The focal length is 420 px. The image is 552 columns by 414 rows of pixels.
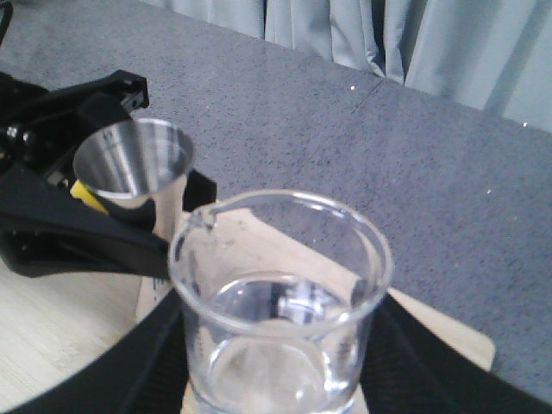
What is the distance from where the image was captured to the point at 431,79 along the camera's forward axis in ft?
1.80

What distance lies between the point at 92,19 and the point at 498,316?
704 millimetres

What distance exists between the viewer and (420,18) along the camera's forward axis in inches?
20.26

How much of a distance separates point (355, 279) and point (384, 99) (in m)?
0.49

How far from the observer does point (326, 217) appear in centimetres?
10.9

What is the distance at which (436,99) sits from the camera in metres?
0.55

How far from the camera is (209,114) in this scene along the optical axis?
51.0 centimetres

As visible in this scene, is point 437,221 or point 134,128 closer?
point 134,128

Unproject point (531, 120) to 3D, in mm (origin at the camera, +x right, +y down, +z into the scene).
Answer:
(315, -97, 532)

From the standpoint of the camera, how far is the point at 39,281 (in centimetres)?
31.3

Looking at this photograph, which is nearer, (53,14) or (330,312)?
(330,312)

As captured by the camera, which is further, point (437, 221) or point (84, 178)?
point (437, 221)

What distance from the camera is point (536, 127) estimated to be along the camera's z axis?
0.53 metres

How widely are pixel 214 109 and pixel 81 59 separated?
8.82 inches

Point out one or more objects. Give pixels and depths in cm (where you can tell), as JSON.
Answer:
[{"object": "jigger", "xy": [134, 163], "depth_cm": 18.6}, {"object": "clear glass beaker", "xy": [280, 303]}]

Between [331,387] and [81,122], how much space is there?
0.532 ft

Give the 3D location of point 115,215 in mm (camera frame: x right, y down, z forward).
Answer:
(-65, 7, 169)

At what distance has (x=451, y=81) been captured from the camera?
55.0cm
